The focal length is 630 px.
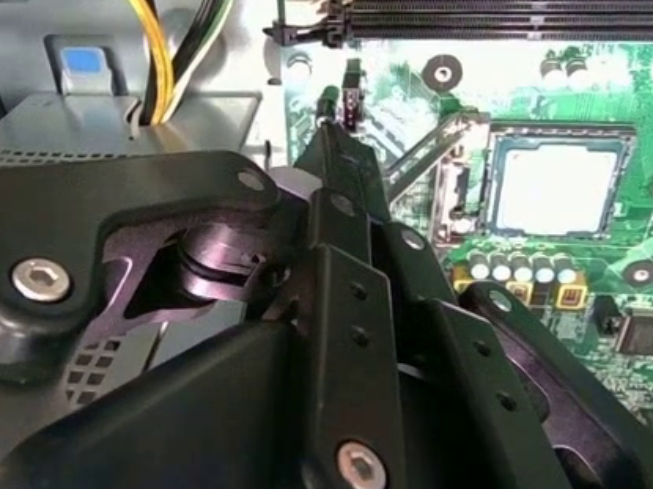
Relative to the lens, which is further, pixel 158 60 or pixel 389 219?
pixel 158 60

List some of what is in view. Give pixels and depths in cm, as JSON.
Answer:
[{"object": "dull grey pivot", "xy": [211, 263], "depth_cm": 11.4}]

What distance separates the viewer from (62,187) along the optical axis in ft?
0.284

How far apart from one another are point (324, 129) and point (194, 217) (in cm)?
6.7

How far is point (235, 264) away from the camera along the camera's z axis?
11.6cm

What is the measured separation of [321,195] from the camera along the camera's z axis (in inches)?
4.90

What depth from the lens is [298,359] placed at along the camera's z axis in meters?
0.082

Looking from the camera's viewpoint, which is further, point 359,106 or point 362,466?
point 359,106

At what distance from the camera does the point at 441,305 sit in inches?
4.17

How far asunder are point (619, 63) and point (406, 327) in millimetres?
121

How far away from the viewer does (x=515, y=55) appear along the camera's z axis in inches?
7.20

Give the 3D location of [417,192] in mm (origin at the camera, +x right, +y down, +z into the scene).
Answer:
(31, -18, 215)

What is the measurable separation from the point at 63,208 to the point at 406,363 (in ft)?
0.197

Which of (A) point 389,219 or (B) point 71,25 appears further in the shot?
(B) point 71,25

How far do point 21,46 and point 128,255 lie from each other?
150 mm

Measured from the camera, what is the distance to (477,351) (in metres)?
0.098

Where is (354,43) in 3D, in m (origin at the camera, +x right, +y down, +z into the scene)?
(0.008, -0.061, 0.185)

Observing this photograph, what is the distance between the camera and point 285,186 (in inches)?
5.25
